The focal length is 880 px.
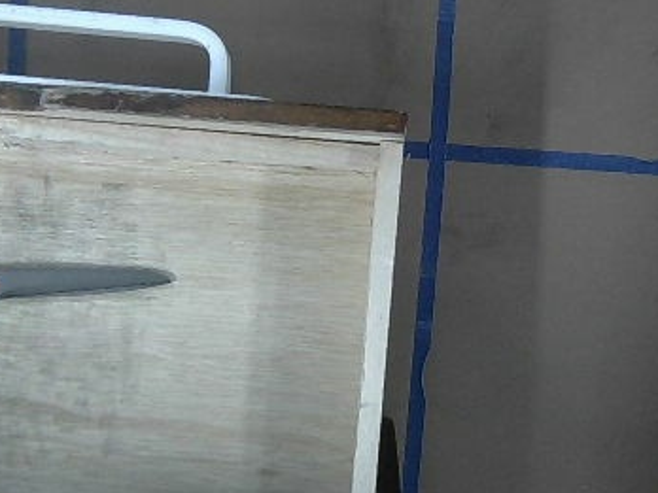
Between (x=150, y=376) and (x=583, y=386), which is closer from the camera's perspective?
(x=150, y=376)

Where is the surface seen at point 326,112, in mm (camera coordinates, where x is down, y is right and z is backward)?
(-52, -1, -340)

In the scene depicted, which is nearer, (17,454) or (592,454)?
(17,454)

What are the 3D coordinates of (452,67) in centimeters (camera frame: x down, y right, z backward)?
(-10.4, 7.2, -50.1)

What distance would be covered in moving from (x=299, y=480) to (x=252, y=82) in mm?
227

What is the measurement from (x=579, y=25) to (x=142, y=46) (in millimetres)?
252

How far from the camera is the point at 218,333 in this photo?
1.339 ft

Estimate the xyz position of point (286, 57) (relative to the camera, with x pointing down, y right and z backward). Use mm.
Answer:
(-109, -24, -505)

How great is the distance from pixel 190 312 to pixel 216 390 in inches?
1.46

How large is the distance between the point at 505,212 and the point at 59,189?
0.808ft

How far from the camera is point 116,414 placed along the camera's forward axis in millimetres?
411

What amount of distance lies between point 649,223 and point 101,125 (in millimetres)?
318

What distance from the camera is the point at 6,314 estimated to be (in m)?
0.412

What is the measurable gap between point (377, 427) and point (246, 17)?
260 millimetres

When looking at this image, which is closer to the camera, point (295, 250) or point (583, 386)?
point (295, 250)

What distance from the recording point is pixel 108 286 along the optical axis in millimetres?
409

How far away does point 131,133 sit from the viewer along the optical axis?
37.2cm

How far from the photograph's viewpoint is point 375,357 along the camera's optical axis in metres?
0.359

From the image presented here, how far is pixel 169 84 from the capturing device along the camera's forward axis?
51.1 cm

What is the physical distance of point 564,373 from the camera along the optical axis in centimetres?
52.0

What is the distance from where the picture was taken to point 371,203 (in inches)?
15.82
